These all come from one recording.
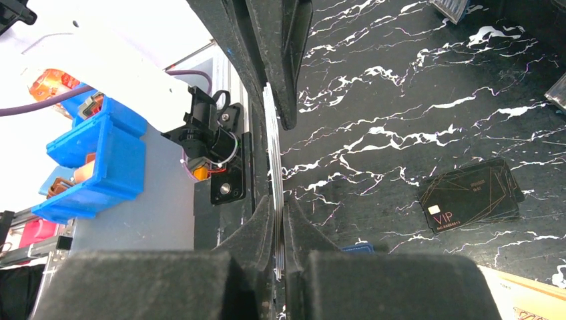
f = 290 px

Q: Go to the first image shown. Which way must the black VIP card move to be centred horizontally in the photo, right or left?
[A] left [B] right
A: A
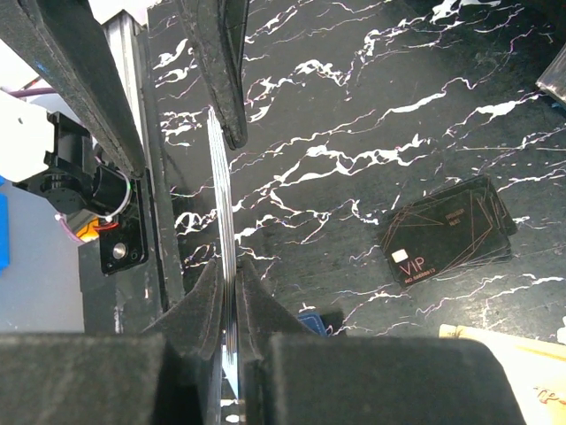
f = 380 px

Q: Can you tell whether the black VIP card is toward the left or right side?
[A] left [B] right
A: B
